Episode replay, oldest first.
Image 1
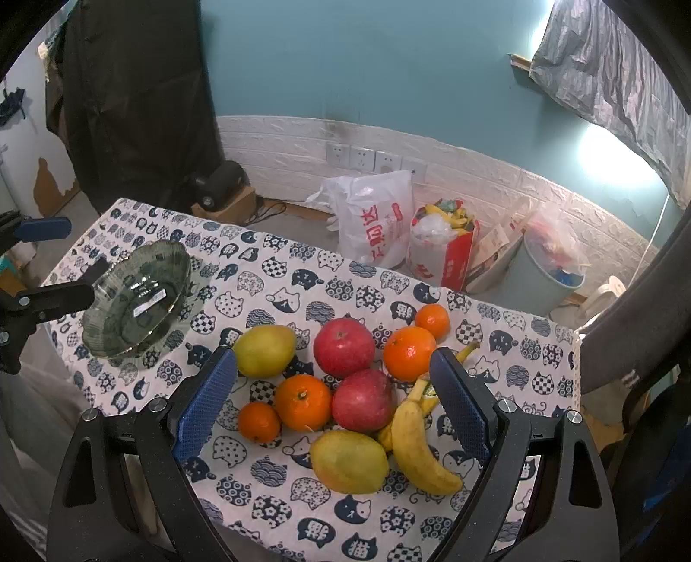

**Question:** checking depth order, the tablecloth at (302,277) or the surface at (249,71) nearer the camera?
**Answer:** tablecloth at (302,277)

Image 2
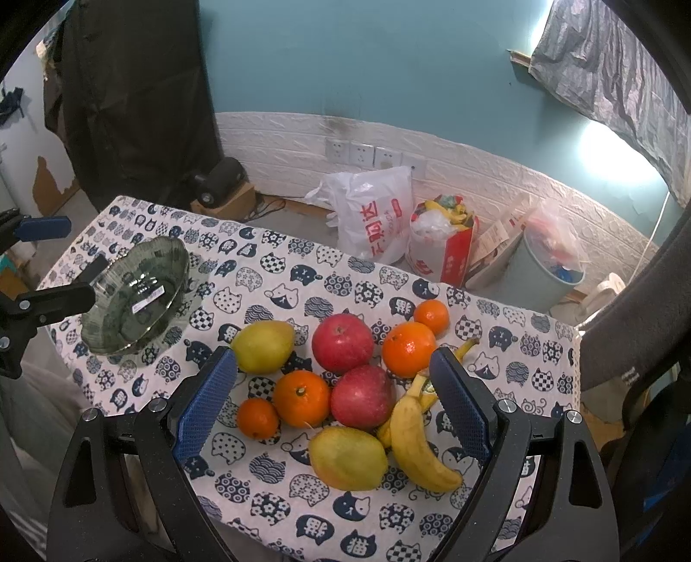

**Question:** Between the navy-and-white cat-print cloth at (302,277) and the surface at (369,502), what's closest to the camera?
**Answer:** surface at (369,502)

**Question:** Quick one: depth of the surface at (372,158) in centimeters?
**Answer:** 78.1

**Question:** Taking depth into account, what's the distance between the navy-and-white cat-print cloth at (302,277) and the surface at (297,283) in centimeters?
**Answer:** 1.3

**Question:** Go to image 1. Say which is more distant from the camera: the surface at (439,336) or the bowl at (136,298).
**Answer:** bowl at (136,298)

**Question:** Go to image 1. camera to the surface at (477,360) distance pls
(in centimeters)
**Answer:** 31.4

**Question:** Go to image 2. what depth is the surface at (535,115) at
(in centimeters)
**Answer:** 44.8

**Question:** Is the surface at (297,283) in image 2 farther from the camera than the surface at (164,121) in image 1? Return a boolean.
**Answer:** False

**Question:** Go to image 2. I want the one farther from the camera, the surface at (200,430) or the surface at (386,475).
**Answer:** surface at (386,475)

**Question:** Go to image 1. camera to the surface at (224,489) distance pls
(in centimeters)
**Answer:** 20.5

